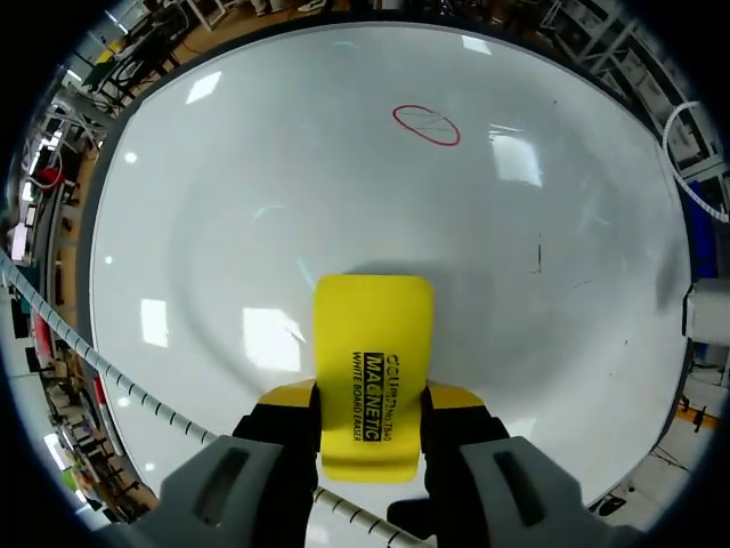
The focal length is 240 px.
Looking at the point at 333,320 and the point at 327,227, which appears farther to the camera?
the point at 327,227

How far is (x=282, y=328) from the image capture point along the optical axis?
12.4 cm

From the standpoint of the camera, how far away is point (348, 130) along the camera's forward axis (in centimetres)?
12.7

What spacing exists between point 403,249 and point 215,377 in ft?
0.469

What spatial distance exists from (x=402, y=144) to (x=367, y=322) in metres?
0.104

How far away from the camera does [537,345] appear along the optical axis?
0.117 m

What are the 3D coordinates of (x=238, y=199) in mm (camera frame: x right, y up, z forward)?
(-82, 50, 128)

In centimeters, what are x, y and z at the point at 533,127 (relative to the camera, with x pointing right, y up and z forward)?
(12.2, 11.4, 12.3)

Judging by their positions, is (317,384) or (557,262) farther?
(557,262)

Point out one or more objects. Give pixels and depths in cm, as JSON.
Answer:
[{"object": "eraser", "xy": [373, 332], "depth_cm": 8.9}]

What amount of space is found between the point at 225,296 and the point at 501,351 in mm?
165

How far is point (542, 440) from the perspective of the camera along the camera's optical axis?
113mm

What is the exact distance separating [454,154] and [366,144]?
5.3 cm

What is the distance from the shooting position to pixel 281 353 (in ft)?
0.403

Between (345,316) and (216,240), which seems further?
(216,240)

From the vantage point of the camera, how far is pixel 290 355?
0.403ft

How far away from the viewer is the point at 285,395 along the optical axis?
8.1cm

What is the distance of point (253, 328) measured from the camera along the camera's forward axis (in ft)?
0.407
